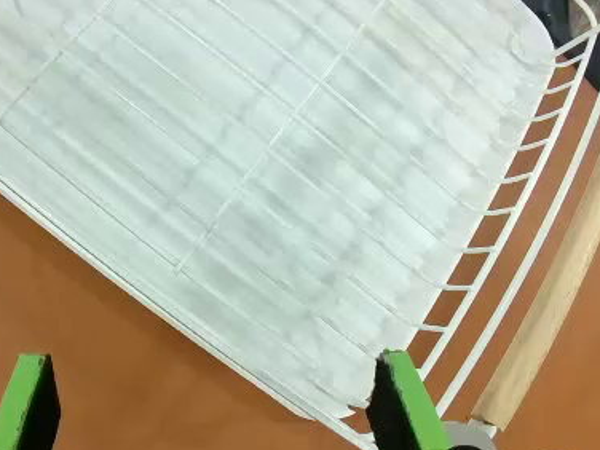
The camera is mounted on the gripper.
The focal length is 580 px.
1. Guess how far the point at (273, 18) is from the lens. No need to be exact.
~0.32 m
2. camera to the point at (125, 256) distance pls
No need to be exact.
~0.28 m
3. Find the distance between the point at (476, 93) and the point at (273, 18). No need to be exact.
~0.13 m
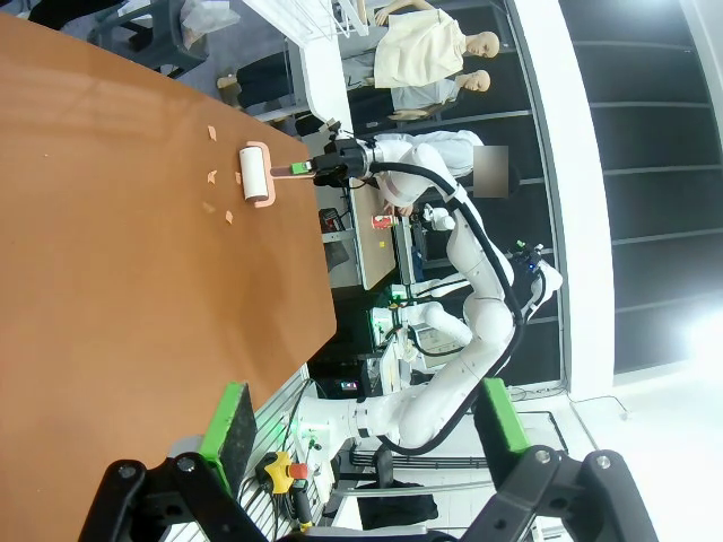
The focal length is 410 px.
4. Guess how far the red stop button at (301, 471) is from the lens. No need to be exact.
~0.86 m
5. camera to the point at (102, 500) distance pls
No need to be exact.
~0.08 m
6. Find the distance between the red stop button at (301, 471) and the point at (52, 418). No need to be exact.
~0.66 m
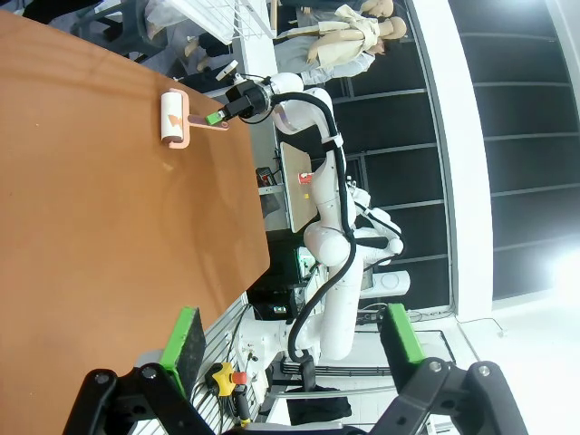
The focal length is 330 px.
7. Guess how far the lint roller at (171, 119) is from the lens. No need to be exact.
~0.62 m
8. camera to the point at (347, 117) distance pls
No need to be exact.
~3.64 m
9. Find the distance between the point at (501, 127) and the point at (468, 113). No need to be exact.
~0.47 m
